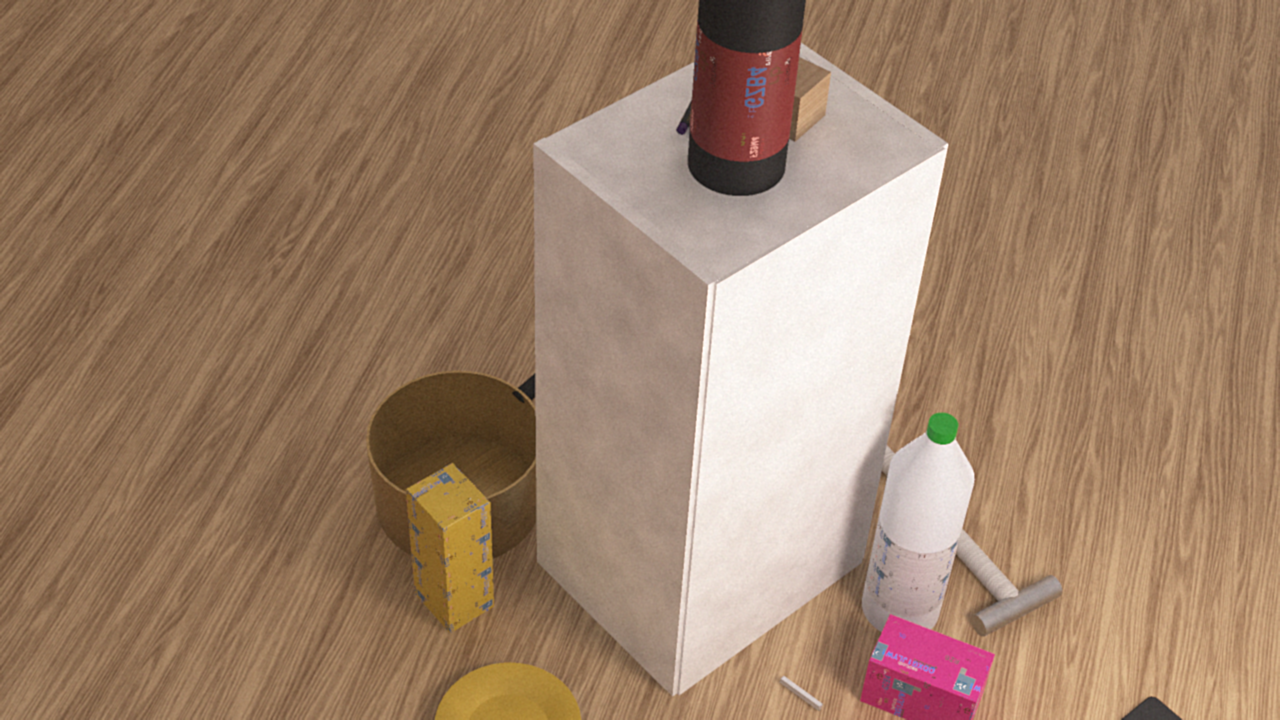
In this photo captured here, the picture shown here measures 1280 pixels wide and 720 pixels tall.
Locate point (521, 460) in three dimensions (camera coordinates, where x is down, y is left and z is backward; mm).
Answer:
(120, 142, -2194)

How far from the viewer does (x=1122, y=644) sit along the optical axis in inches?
80.56

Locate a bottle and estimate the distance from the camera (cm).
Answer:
(919,527), 190.0 cm

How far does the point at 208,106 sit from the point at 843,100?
1.237 metres

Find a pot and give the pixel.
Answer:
[463, 436]

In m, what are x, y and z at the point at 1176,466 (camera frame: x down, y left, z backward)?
(0.129, -0.652, -2.230)

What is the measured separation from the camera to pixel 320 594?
6.738 feet

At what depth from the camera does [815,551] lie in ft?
6.566

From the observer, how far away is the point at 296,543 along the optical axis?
2.102 meters

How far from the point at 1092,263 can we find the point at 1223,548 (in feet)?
1.594

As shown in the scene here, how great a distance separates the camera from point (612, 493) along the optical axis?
1.859m

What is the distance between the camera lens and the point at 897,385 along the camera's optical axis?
189.3 cm

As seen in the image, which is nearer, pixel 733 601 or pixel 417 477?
pixel 733 601

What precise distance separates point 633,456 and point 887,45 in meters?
1.221

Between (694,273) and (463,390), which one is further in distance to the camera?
(463,390)

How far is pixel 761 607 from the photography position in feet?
6.532

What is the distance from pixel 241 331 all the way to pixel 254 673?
52.0 centimetres

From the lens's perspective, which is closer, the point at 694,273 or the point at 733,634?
the point at 694,273

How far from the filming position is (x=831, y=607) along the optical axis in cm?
206.7
